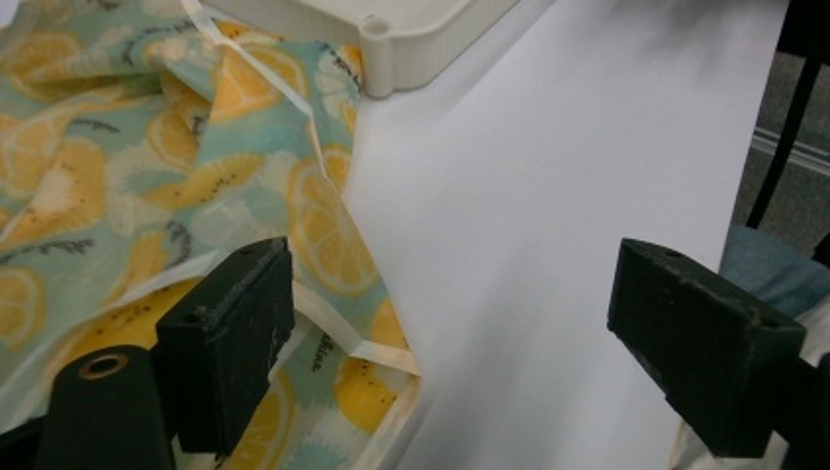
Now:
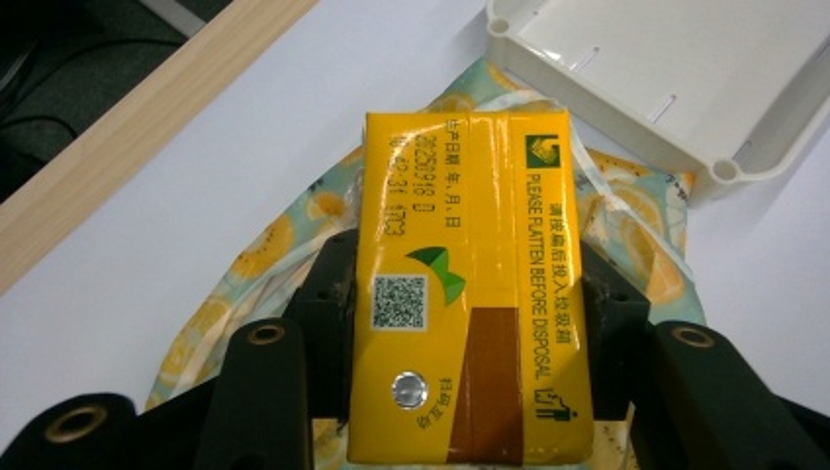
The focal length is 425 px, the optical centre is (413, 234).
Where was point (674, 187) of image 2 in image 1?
[329, 54]
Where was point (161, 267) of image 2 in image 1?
out of view
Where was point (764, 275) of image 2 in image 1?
[453, 156]
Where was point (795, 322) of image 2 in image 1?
[485, 197]
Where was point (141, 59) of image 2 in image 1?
out of view
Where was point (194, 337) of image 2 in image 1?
out of view
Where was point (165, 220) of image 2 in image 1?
out of view
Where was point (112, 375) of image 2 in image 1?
out of view
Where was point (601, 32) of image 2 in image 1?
out of view
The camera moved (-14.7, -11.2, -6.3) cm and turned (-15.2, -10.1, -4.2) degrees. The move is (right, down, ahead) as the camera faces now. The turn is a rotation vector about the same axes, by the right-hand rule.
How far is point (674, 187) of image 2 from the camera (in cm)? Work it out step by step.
Same point in image 1: (329, 54)
Lens distortion: small
With the camera's turn undone = (329, 54) rotated by (15.2, 10.1, 4.2) degrees = (418, -99)
Disparity in y = -99 - 187 = -286 px
Pixels from centre = -99 - 234 = -333 px
Depth = (focal length * move down - pixels from centre * move ahead) / disparity = (425 * (-11.2) - (-333) * (-6.3)) / (-286) = (-4760 - 2097.9) / (-286) = -6857.9 / (-286) = 24.0 cm
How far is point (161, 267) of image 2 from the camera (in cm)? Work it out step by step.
Same point in image 1: out of view, so can't triangulate
Depth: about 28.2 cm
